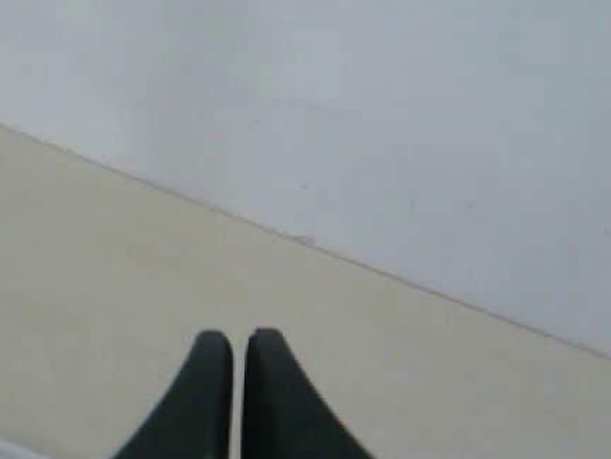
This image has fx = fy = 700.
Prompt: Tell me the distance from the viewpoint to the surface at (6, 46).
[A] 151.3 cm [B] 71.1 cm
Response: [B]

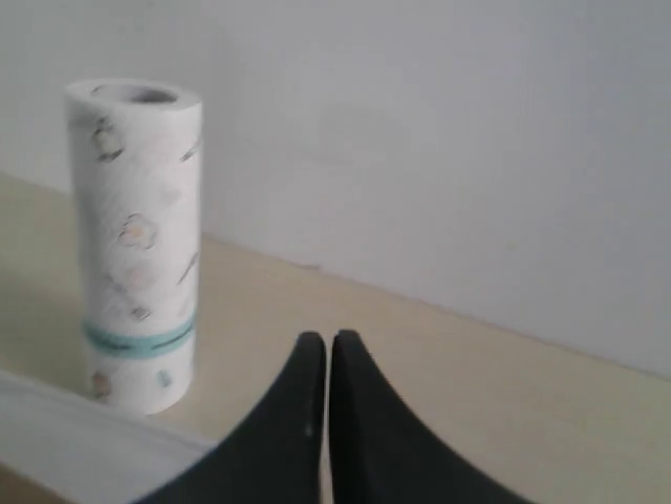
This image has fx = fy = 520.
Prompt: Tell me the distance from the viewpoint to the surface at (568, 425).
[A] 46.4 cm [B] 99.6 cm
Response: [A]

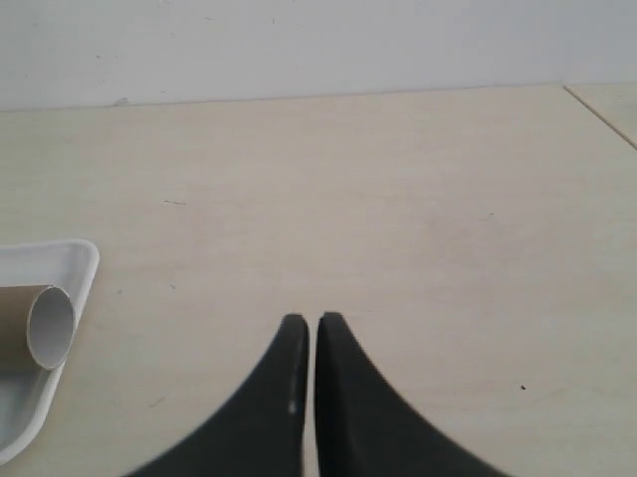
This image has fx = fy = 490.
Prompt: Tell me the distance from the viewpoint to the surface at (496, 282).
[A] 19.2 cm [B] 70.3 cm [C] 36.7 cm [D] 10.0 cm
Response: [C]

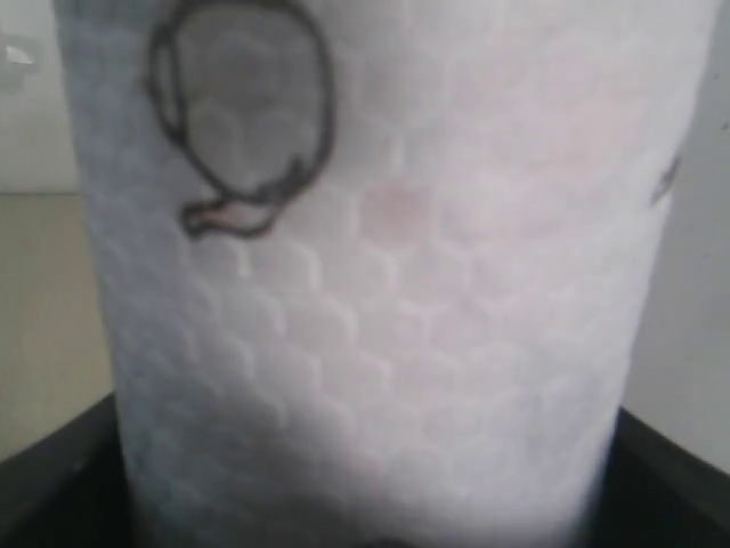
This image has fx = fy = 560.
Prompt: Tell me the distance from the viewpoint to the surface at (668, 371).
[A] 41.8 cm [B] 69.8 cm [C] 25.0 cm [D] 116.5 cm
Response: [A]

